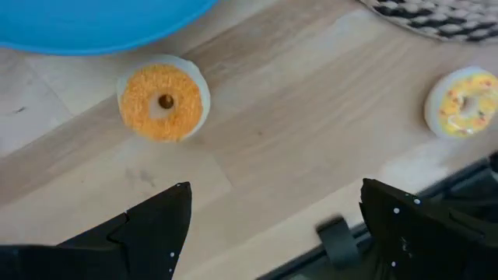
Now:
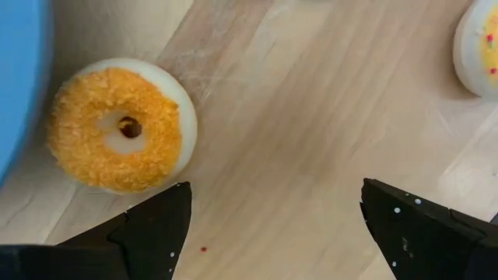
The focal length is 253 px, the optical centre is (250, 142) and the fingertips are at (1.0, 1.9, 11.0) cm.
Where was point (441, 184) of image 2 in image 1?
[381, 170]
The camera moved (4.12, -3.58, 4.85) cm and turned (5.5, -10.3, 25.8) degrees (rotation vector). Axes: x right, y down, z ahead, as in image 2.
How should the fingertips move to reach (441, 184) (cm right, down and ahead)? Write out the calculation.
In image 1: (381, 170)
Lens distortion: small
With the camera's turn undone = (381, 170) rotated by (-5.5, 10.3, -25.8) degrees = (449, 120)
Parallax in y = 120 - 184 = -64 px
Pixels from centre = 120 - 142 = -22 px
Depth = (focal length × move down - pixels from centre × move ahead) / parallax = (253 × (-3.58) - (-22) × 4.85) / (-64) = (-905.74 - (-106.7)) / (-64) = -799.04 / (-64) = 12.5 cm
Right of the camera ≈ 9.6 cm
Down from the camera ≈ 2.1 cm
Offset = (right, down, depth) - fingertips = (9.6, 2.1, 12.5) - (1.0, 1.9, 11.0) = (8.6, 0.2, 1.5) cm
Between the fingers? no
